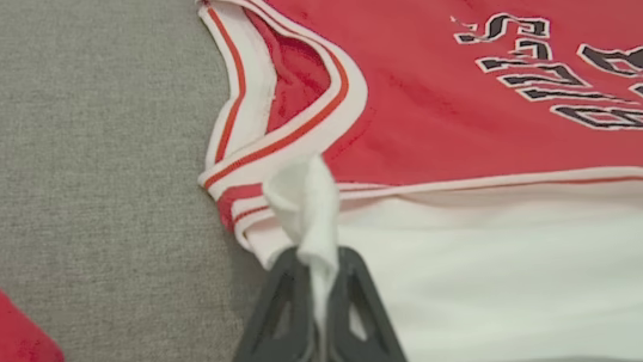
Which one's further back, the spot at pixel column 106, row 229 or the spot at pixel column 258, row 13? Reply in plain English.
the spot at pixel column 258, row 13
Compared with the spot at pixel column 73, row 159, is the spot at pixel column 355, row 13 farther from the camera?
yes
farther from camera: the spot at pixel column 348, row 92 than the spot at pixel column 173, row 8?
no
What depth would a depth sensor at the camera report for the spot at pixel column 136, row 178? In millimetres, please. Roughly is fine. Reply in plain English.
230 millimetres or so.
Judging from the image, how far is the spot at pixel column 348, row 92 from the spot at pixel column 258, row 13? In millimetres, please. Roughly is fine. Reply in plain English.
Best guess: 82 millimetres.
